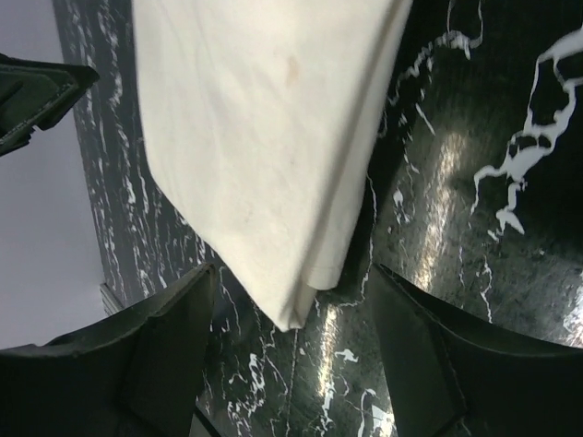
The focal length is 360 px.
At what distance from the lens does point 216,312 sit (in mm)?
418

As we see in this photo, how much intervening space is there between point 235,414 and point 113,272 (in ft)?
1.380

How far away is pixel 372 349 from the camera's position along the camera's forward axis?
247mm

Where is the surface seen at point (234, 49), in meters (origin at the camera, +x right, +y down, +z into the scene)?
(-0.036, -0.109, 0.233)

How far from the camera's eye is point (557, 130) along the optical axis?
0.141 meters

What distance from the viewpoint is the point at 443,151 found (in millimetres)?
178

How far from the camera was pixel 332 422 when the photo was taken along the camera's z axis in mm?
304

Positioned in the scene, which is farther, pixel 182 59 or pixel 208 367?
pixel 208 367

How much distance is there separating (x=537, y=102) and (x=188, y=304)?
154mm

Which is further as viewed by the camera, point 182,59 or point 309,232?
point 182,59

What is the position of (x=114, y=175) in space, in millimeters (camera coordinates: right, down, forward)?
(-276, -67, 565)

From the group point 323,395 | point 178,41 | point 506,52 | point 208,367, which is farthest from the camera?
point 208,367

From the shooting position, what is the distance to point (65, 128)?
2.231 ft

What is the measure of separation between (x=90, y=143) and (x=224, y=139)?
0.467 m

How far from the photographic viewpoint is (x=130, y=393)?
72mm

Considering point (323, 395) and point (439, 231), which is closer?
point (439, 231)

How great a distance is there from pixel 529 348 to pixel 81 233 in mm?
871

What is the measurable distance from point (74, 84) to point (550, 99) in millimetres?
311

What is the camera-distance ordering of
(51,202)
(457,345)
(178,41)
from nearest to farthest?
(457,345) → (178,41) → (51,202)

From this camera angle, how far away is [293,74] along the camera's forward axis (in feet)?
0.644

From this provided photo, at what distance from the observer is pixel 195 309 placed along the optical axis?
0.386 ft

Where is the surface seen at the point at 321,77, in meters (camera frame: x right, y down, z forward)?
(0.015, -0.070, 0.181)

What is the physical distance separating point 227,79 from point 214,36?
0.031 metres
